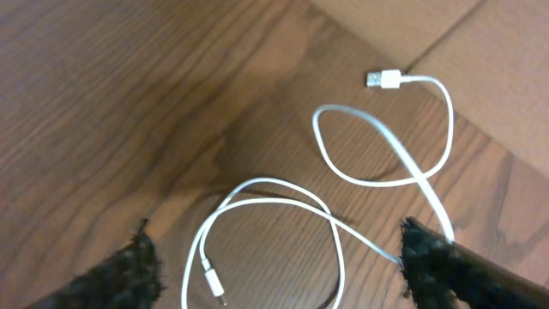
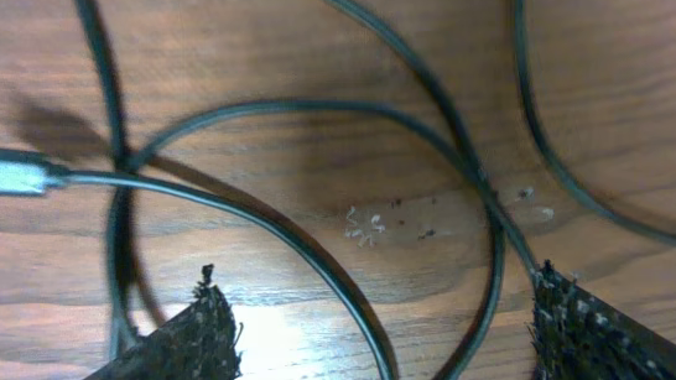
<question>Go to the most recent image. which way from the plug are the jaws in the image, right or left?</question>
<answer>right</answer>
